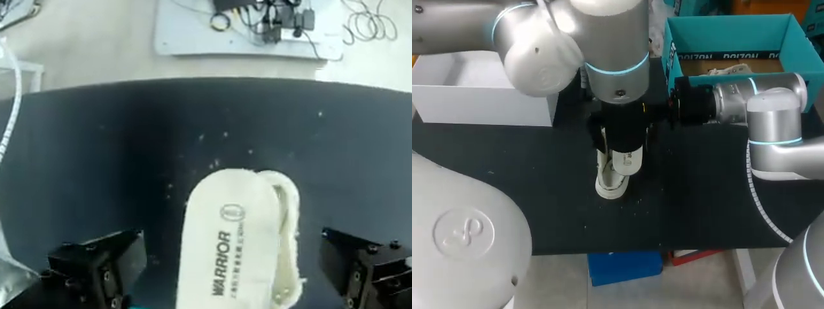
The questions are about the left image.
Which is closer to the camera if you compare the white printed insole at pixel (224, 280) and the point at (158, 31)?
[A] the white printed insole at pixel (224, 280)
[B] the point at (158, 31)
[A]
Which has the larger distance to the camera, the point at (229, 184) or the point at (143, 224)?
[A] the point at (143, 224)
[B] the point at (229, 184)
[A]
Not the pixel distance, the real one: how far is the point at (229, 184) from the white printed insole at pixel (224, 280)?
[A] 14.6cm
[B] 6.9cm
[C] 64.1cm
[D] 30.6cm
[B]
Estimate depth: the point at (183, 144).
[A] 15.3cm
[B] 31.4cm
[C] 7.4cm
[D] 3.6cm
[B]
